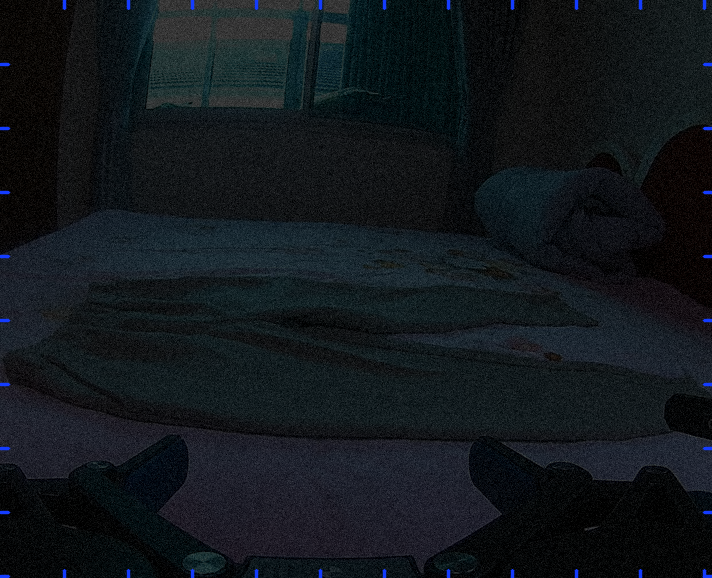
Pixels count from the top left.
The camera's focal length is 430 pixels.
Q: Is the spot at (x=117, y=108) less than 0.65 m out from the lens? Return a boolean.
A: False
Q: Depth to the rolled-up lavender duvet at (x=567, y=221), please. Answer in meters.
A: 1.10 m
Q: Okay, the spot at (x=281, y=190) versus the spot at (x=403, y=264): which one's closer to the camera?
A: The spot at (x=403, y=264)
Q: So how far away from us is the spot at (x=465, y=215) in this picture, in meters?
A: 2.01 m
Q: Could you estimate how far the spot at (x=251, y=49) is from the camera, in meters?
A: 1.83 m
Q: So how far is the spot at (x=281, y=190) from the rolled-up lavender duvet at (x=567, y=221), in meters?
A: 1.25 m
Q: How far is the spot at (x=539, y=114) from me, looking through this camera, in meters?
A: 2.03 m
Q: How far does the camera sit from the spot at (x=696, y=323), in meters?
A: 0.85 m
